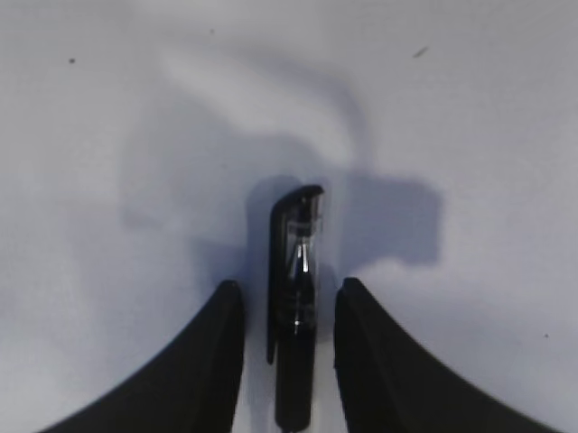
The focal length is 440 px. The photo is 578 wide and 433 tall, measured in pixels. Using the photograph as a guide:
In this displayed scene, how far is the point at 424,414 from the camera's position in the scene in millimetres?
62

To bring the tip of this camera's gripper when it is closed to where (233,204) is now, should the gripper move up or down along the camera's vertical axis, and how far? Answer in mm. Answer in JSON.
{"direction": "up", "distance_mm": 24}

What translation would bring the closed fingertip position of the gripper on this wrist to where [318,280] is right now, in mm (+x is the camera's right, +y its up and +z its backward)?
(9, 3, -1)

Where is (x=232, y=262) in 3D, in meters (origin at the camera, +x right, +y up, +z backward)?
(-0.016, -0.017, -0.121)

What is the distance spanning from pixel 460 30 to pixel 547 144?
3.9cm

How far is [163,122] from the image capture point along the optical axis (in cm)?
11.0

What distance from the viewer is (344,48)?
0.356 ft

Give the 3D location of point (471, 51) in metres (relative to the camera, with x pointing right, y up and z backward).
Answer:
(0.045, 0.037, -0.111)

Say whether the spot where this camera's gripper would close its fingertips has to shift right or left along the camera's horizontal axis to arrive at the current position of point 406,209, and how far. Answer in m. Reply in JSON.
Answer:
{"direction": "right", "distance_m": 0.033}

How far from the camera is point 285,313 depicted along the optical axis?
0.117m

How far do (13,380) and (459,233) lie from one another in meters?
0.131

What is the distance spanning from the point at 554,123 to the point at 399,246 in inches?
2.03

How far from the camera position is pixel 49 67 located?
10.4 centimetres

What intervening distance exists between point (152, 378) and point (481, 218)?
0.306 feet

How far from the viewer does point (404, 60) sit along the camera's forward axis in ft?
0.362

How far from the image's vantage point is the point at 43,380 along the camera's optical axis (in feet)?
0.413

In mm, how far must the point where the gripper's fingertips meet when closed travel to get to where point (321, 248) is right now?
15

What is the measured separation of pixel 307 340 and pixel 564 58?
0.099 metres

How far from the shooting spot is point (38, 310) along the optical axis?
0.395 ft

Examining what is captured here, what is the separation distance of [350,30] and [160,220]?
0.068 meters

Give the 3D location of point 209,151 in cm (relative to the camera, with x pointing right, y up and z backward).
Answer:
(-2.1, 1.2, -11.2)

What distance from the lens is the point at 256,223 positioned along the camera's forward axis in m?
0.119
